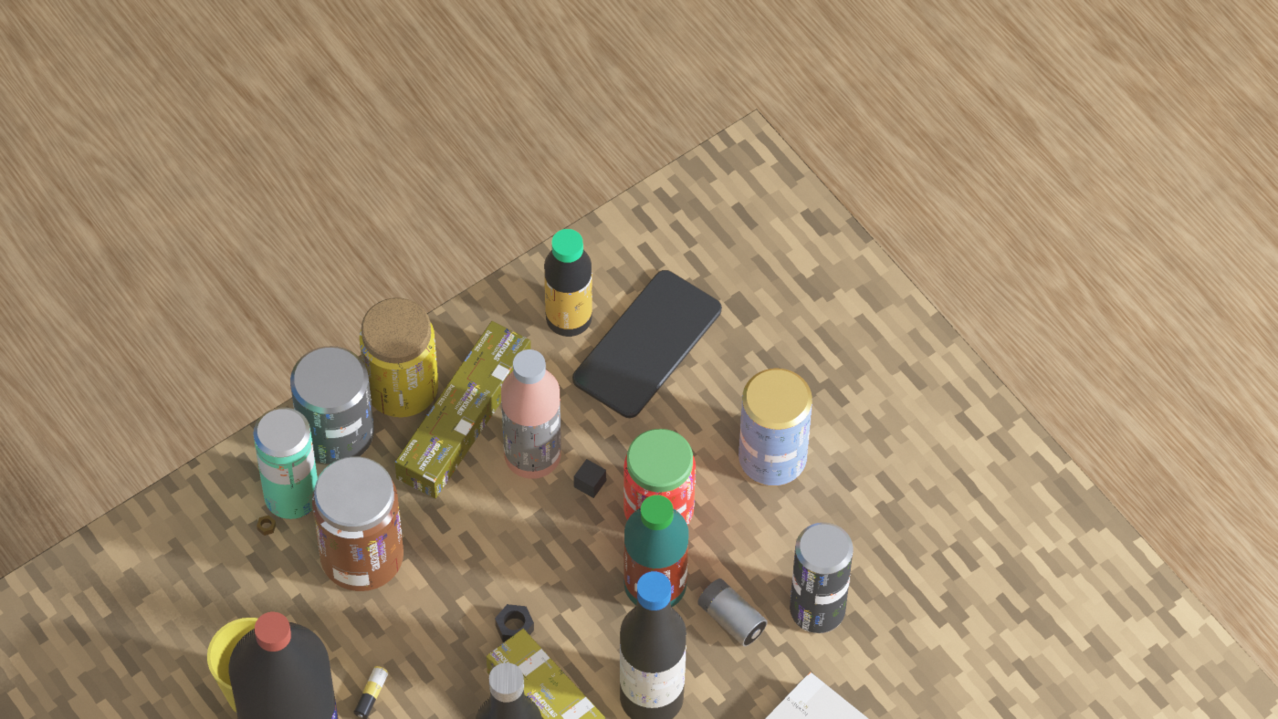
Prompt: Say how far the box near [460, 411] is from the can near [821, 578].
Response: Approx. 1.4 feet

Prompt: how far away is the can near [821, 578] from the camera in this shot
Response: Approx. 11.4 feet

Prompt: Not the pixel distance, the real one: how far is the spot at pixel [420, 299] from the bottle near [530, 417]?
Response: Approx. 4.2 feet

